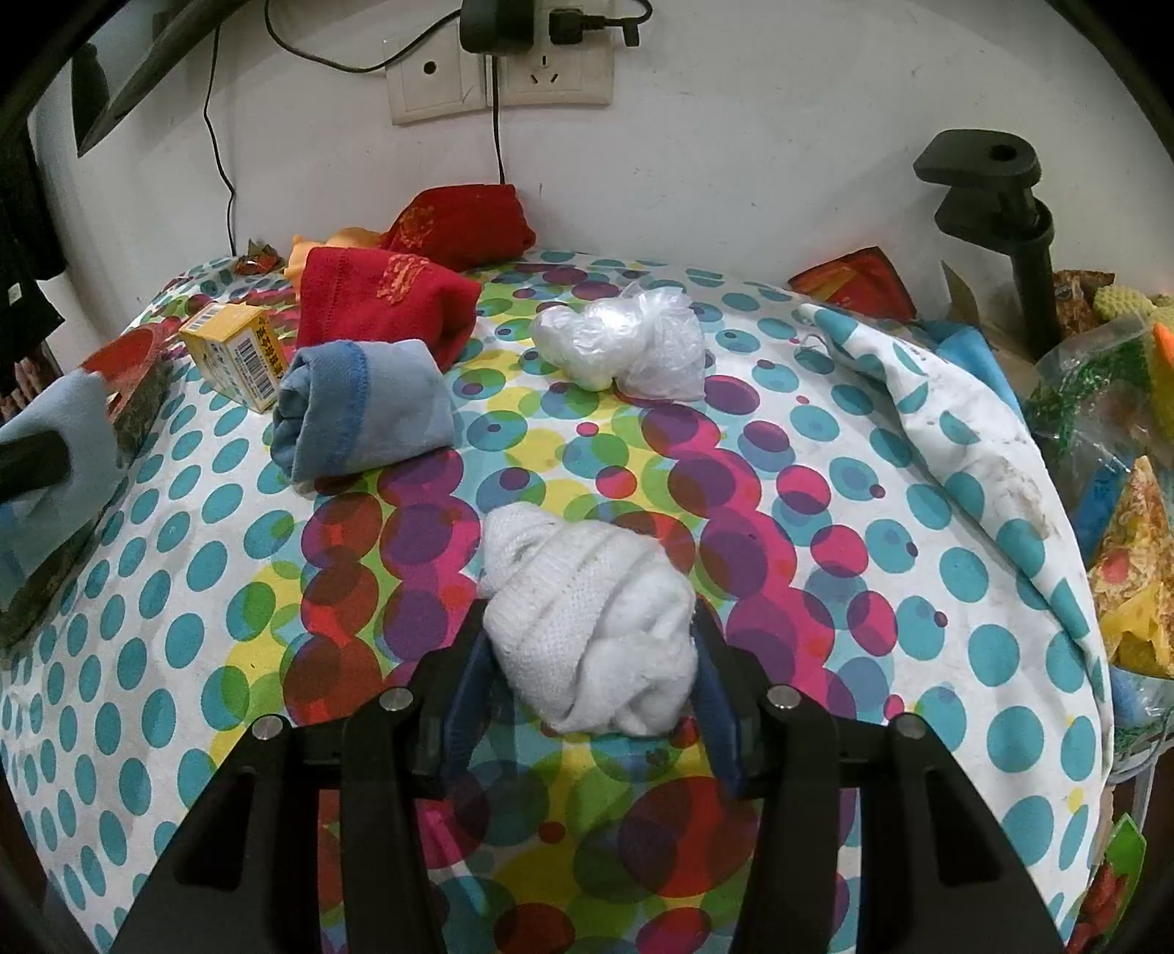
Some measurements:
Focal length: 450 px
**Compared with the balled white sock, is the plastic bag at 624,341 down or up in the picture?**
up

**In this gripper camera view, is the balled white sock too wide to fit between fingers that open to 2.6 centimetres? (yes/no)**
yes

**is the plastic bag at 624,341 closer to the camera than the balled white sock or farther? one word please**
farther

